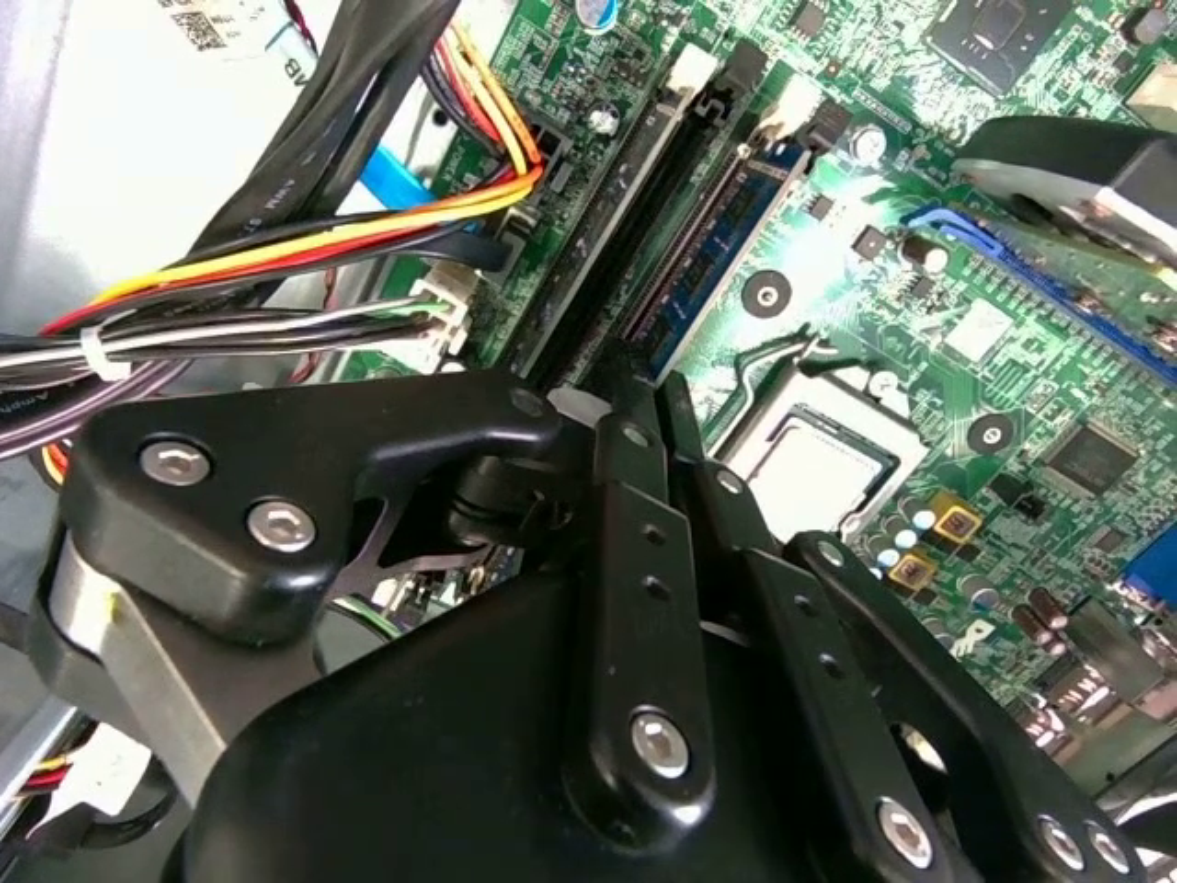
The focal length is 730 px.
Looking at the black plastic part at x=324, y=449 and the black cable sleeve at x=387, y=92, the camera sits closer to the black plastic part.
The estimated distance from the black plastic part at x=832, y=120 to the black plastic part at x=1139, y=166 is 56 millimetres.
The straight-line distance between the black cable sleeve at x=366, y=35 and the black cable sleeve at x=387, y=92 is 14 millimetres.
